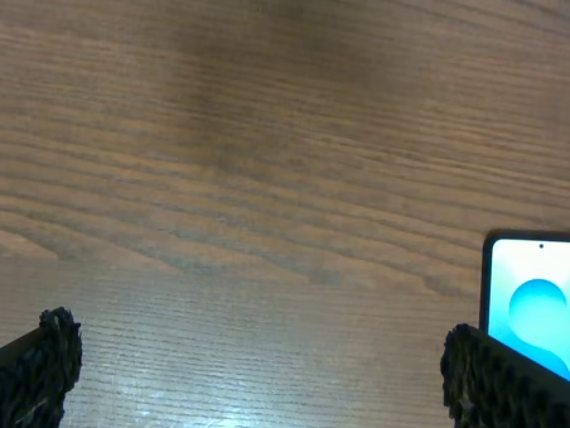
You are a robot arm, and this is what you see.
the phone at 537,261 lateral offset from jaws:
0.190 meters to the right
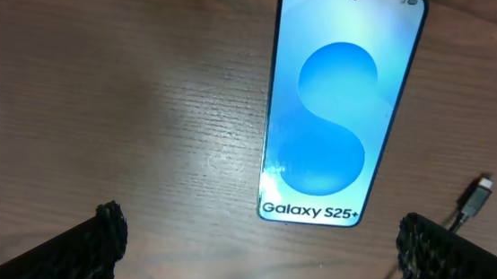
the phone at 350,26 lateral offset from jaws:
0.046 meters to the right
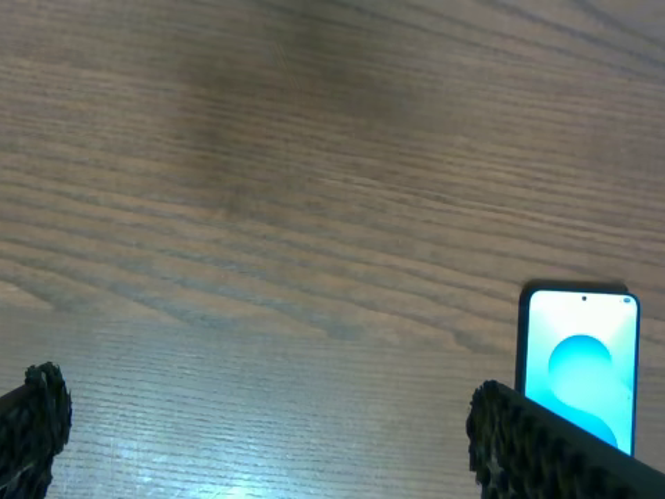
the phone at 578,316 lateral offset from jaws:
0.192 meters to the right
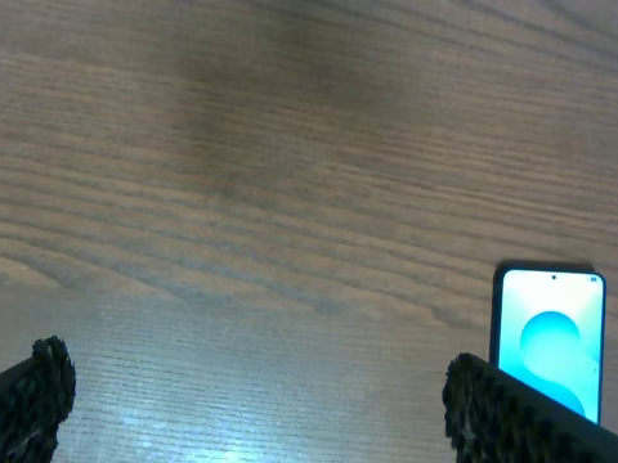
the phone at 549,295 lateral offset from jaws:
0.193 meters to the right
